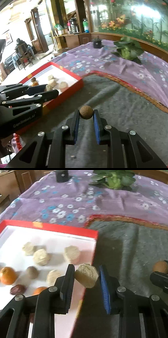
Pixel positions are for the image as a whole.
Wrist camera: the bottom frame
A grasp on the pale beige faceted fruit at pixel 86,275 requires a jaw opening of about 2.5 centimetres.
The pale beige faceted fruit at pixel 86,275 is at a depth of 10.9 centimetres.
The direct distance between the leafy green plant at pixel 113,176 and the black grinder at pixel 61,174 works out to 22.1 centimetres.
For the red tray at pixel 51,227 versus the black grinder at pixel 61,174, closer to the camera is the red tray.
